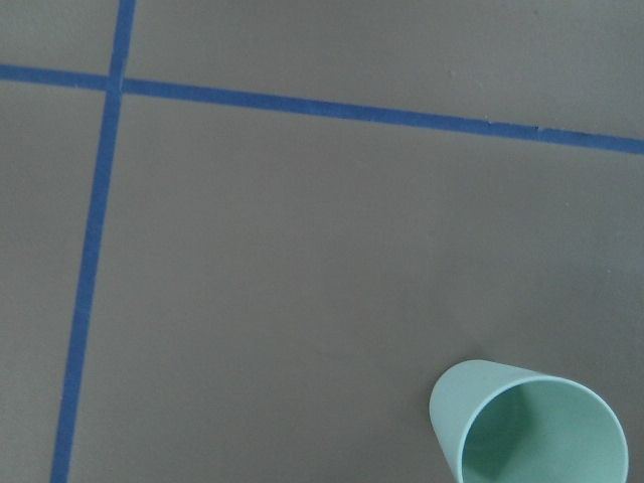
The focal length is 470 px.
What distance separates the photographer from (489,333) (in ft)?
0.913

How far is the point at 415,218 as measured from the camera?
0.278m

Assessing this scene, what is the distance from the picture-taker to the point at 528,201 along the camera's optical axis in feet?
0.929

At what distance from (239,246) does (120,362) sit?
3.67 inches

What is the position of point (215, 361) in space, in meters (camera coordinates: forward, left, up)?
(0.266, 0.061, -0.067)

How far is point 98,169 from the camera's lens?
0.267 m

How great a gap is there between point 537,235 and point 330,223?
126 mm

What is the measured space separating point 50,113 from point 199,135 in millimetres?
85

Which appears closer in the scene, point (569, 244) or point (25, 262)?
point (25, 262)

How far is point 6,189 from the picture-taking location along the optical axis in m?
0.262

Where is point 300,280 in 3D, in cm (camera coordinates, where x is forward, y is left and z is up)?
(27.1, 1.3, -2.1)

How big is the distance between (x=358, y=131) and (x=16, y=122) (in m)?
0.195

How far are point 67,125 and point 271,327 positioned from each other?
0.164m

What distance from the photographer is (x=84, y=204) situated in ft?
0.871

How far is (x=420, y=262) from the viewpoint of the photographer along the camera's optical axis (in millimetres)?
277

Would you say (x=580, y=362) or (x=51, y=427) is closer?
(x=51, y=427)

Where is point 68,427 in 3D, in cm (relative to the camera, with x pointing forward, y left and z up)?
(26.0, 14.2, -10.2)

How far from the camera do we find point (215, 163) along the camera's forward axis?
0.888 ft

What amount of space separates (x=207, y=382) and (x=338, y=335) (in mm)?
79

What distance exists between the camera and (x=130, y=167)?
0.876 feet
